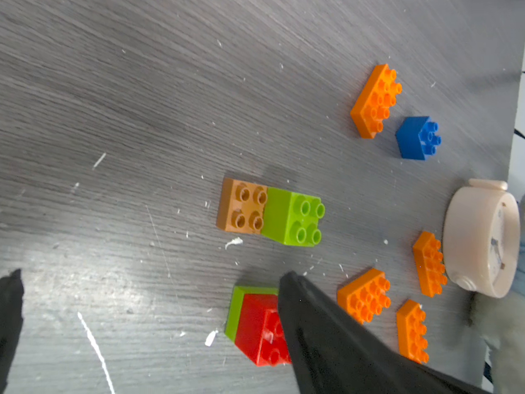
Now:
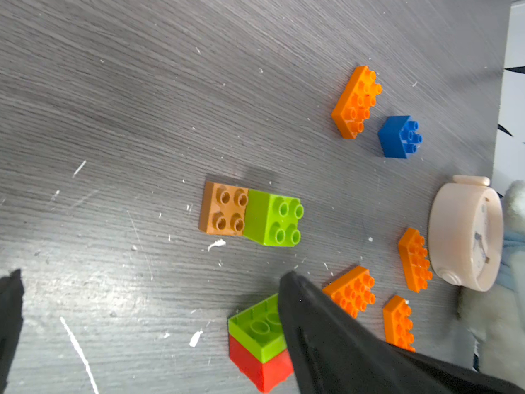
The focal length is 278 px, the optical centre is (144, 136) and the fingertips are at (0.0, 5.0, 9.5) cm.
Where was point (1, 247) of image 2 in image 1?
[19, 239]
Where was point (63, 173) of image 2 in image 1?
[83, 165]
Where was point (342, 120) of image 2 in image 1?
[362, 119]
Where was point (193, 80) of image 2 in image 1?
[214, 73]
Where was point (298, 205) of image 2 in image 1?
[320, 204]
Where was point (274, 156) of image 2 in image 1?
[293, 154]
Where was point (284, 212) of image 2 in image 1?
[306, 211]
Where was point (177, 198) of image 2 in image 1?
[195, 194]
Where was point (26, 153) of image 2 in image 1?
[47, 143]
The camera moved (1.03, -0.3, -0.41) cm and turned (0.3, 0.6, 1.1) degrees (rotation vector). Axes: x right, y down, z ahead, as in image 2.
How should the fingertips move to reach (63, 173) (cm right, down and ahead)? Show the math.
Same point in image 1: (83, 165)
Lens distortion: small
Without the rotation = (83, 165) rotated by (-0.3, -0.6, -1.1) degrees = (80, 168)
Shift in x = 80 - 63 = 17 px
Pixels from centre = 80 - 144 = -64 px
Depth = (focal length * move right - pixels from centre * move ahead) / shift = (278 * 1.03 - (-64) * (-0.41)) / 17 = (286.34 - 26.24) / 17 = 260.1 / 17 = 15.3 cm
Right of the camera = (x - centre x) * depth / focal length = (63 - 144) * 15.3 / 278 = -4.5 cm
Down from the camera = (y - centre y) * depth / focal length = (173 - 136) * 15.3 / 278 = 2.0 cm
From the fingertips = (right, down, depth) - fingertips = (-4.5, 2.0, 15.3) - (0.0, 5.0, 9.5) = (-4.5, -3.0, 5.8) cm
Between the fingers? no
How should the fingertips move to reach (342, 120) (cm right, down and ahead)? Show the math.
Same point in image 1: (362, 119)
Lens distortion: small
Without the rotation = (362, 119) rotated by (-0.3, -0.6, -1.1) degrees = (357, 116)
Shift in x = 357 - 342 = 15 px
Pixels from centre = 357 - 144 = 213 px
Depth = (focal length * move right - pixels from centre * move ahead) / shift = (278 * 1.03 - 213 * (-0.41)) / 15 = (286.34 - (-87.33)) / 15 = 373.67 / 15 = 24.9 cm
Right of the camera = (x - centre x) * depth / focal length = (342 - 144) * 24.9 / 278 = 17.7 cm
Down from the camera = (y - centre y) * depth / focal length = (120 - 136) * 24.9 / 278 = -1.4 cm
From the fingertips = (right, down, depth) - fingertips = (17.7, -1.4, 24.9) - (0.0, 5.0, 9.5) = (17.7, -6.4, 15.4) cm
Between the fingers? no
